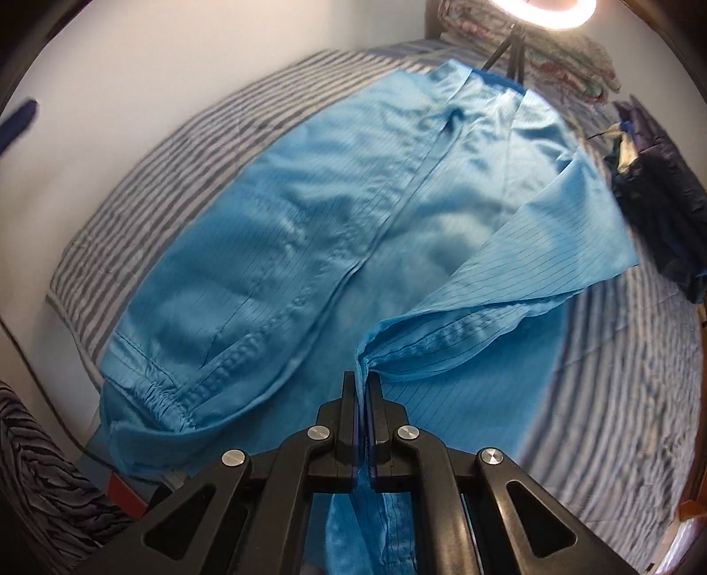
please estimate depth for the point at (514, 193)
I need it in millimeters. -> 204 mm, roughly.
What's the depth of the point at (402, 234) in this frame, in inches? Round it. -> It's 7 in away.
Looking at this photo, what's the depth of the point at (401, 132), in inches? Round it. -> Somewhere near 9 in.
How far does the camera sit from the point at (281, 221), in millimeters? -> 193 mm, roughly.
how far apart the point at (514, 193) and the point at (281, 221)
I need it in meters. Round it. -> That's roughly 0.20 m.
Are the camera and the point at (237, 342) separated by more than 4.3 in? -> Yes
